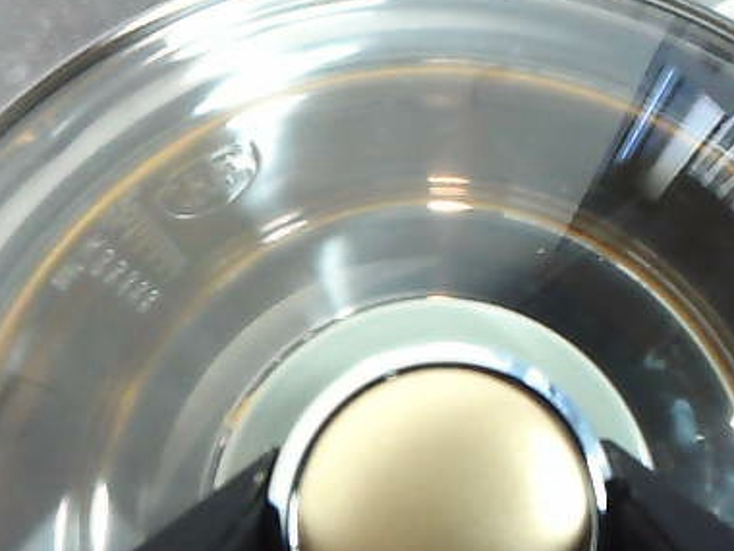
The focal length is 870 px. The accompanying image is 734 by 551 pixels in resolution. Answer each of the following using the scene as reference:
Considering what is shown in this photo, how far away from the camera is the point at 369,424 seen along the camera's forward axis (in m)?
0.098

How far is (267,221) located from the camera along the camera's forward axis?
179mm

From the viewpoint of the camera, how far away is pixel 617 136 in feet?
0.569

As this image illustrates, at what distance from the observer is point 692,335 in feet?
0.584

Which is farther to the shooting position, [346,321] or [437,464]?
[346,321]

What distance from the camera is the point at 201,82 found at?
0.170 metres

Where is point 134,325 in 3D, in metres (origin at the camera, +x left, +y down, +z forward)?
(0.046, 0.010, 0.178)

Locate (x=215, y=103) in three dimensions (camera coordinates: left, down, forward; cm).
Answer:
(2.9, -3.3, 17.1)

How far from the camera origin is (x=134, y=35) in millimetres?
172

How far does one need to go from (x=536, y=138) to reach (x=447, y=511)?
3.97 inches

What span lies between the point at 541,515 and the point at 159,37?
0.120 meters

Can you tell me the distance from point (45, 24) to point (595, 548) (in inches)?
12.57

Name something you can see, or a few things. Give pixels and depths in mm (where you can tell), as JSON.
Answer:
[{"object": "knob", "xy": [441, 522], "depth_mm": 94}, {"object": "glass dome", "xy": [391, 182]}]

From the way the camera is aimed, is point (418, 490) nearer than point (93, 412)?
Yes

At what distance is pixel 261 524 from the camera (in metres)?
0.098

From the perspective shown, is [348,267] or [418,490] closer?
[418,490]

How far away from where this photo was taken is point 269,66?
17.1 centimetres
